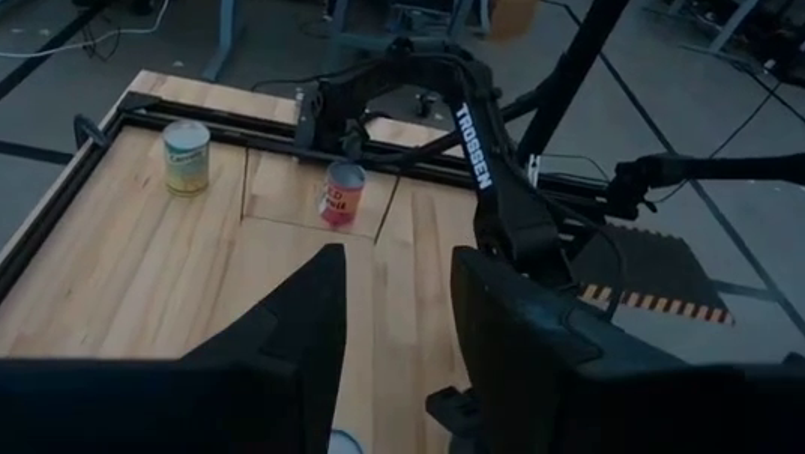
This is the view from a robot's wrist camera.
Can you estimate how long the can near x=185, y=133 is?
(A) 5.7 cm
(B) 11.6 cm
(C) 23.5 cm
(B) 11.6 cm
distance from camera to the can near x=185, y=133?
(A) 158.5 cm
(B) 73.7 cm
(B) 73.7 cm
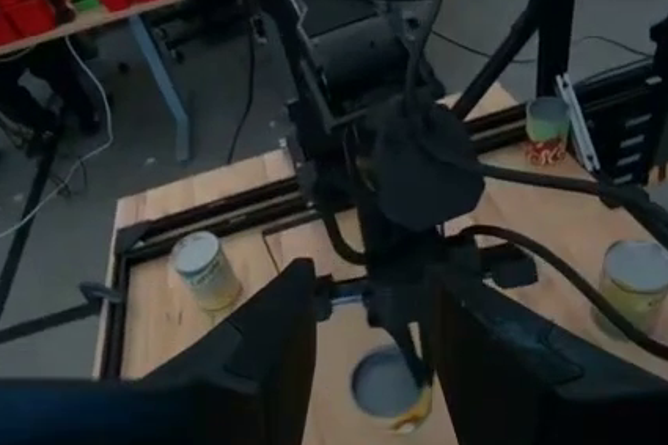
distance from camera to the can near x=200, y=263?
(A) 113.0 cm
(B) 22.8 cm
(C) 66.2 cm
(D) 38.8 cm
(C) 66.2 cm
